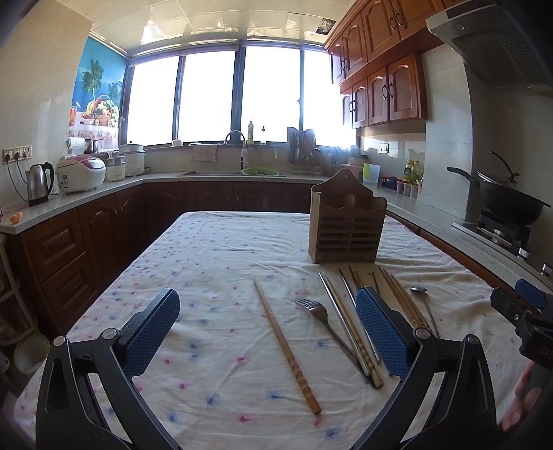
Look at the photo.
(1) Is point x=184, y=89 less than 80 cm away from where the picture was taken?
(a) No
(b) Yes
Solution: (a) No
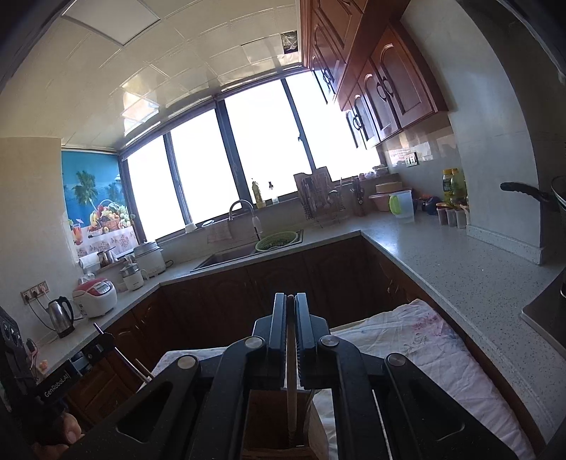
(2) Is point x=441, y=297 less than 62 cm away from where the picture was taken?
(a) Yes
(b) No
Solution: (a) Yes
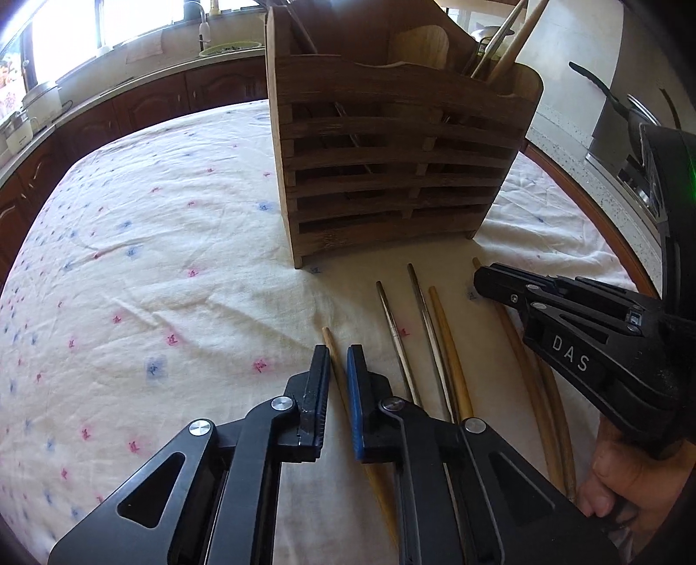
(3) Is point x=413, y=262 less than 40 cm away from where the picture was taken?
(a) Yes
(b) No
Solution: (a) Yes
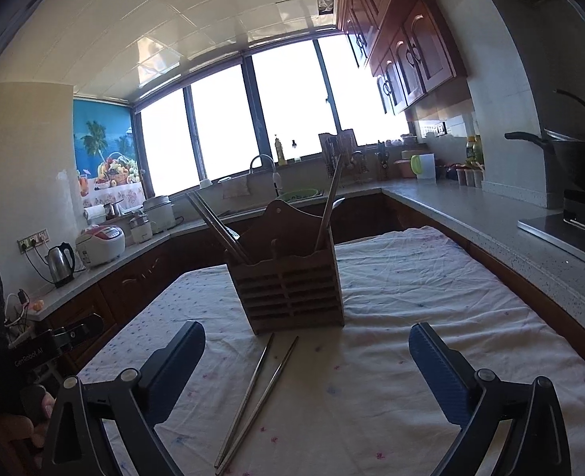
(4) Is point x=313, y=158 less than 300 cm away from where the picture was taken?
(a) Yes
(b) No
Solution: (a) Yes
